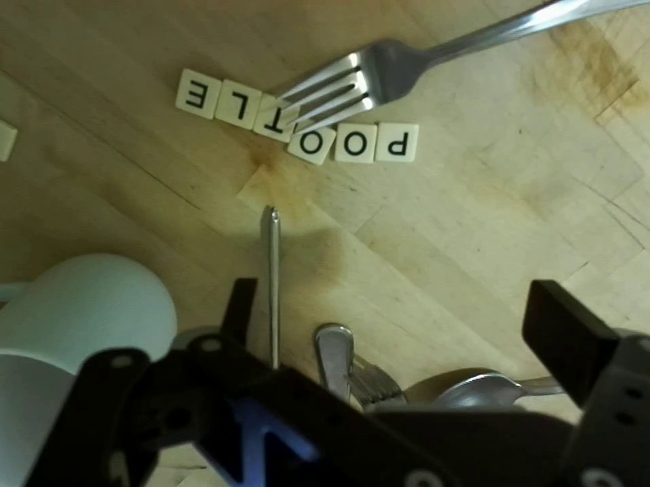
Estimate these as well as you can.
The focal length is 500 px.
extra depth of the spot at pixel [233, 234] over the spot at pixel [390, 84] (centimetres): 3.6
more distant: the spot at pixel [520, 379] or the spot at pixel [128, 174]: spot at pixel [520, 379]
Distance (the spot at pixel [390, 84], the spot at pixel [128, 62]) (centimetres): 12.0
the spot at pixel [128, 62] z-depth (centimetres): 22.3
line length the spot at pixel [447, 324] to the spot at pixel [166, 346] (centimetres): 15.5
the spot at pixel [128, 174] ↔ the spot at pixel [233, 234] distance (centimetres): 6.1
